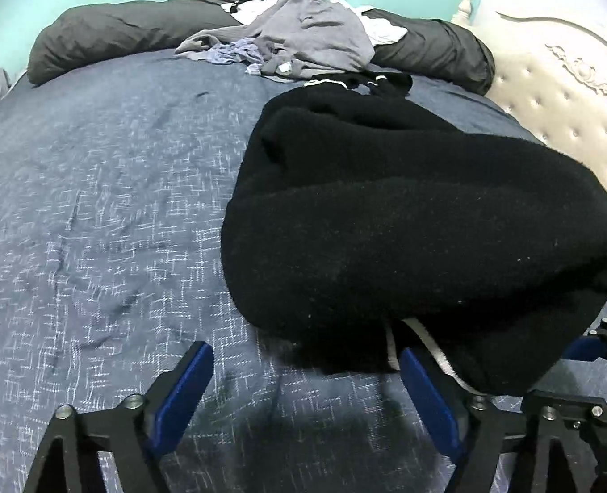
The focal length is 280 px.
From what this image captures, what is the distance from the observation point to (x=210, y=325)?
160 mm

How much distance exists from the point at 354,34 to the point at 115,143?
710 mm

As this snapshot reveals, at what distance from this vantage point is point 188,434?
0.365 feet

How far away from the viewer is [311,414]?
13.2 centimetres

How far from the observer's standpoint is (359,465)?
11.3 cm

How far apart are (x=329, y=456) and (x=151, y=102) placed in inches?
18.80

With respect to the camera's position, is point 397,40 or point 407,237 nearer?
point 407,237

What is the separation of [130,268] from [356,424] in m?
0.183

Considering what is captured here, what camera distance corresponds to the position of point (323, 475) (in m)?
0.108

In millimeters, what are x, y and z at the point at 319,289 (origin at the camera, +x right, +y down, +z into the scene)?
(6, 17, 107)

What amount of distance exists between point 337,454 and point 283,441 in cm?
3.1

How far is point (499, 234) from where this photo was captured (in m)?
0.084

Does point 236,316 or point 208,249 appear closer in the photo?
point 236,316

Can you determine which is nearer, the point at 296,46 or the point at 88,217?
the point at 88,217

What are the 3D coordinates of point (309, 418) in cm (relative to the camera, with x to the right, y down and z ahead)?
(0.3, 9.4, 13.0)

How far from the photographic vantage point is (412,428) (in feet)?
0.428

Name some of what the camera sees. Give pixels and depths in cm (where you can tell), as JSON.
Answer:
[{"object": "white drawstring", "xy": [429, 344]}, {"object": "cream tufted headboard", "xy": [582, 110]}, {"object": "crumpled black fleece garment", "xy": [416, 241], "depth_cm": 9.5}, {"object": "blue bed cover", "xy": [94, 213], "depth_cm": 18.9}]

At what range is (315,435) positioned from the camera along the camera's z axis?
123 mm
